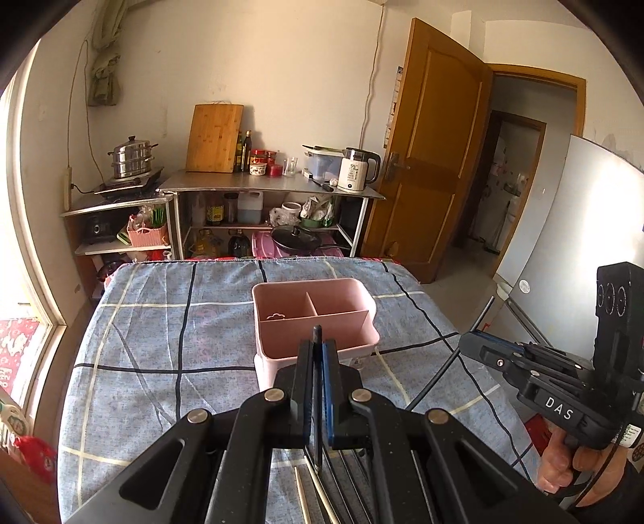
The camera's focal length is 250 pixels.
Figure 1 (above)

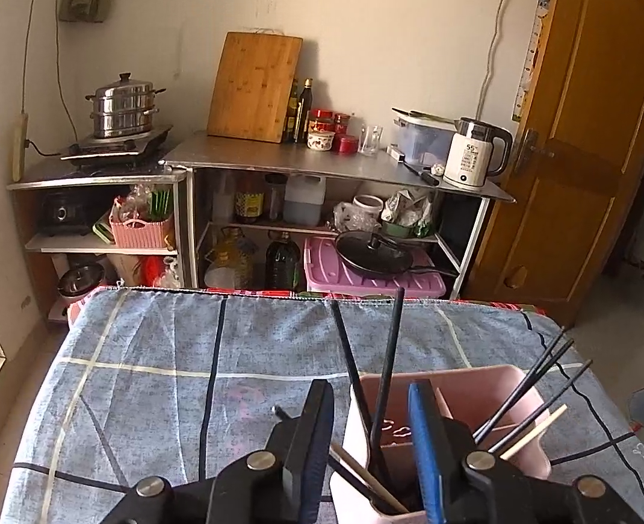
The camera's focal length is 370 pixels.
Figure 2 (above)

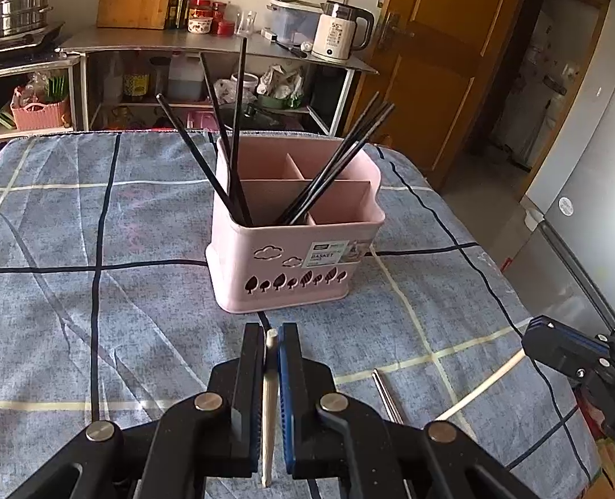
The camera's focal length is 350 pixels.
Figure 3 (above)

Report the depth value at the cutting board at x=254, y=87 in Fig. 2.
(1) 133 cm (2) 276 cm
1
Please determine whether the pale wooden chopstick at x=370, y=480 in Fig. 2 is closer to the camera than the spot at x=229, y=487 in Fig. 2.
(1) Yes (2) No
2
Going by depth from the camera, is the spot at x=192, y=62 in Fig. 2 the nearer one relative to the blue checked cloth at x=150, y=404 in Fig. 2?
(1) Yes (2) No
2
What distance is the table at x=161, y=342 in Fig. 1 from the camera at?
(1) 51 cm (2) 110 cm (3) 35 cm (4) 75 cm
3
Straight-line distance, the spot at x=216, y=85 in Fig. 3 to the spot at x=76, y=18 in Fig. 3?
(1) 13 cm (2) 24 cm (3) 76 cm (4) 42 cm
3
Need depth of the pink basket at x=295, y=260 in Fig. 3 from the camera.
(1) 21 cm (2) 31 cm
2
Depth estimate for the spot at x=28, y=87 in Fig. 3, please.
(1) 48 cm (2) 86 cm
2
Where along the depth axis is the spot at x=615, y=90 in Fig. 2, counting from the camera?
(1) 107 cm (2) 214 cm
1
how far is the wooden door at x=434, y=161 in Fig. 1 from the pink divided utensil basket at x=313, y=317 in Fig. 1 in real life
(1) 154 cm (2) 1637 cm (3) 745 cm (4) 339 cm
1
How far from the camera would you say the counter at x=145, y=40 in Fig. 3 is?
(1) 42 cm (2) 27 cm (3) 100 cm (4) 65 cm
3
